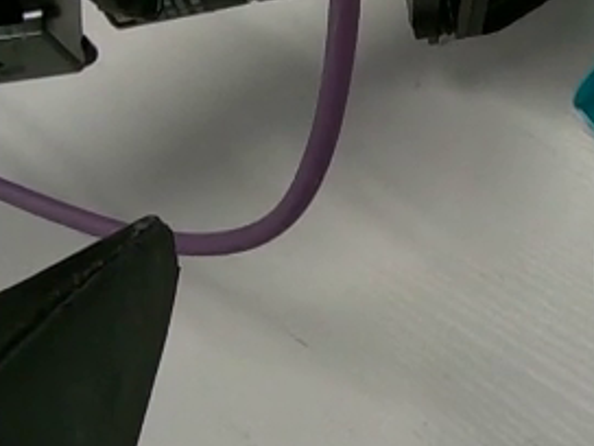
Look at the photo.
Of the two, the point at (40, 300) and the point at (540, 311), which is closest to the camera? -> The point at (40, 300)
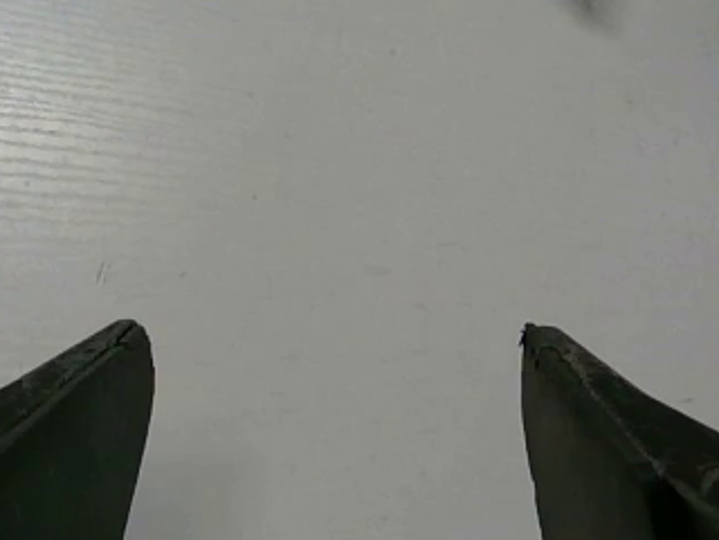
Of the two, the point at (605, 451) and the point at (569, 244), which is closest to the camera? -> The point at (605, 451)
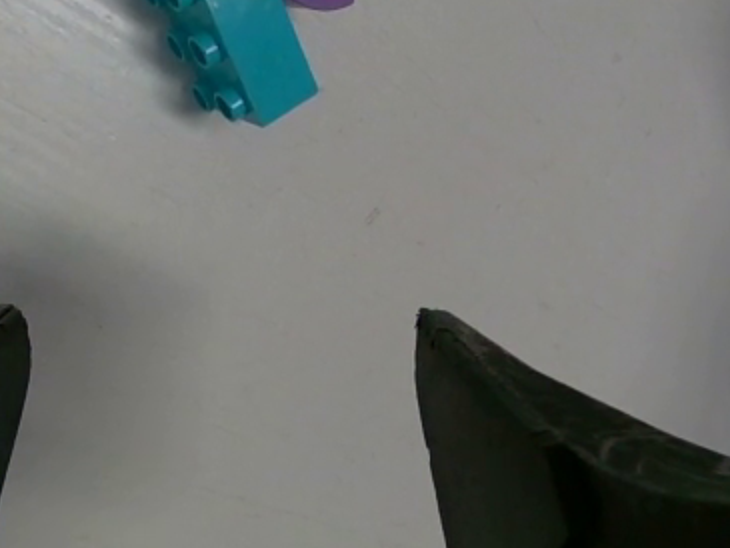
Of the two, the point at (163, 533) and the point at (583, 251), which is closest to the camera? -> The point at (163, 533)
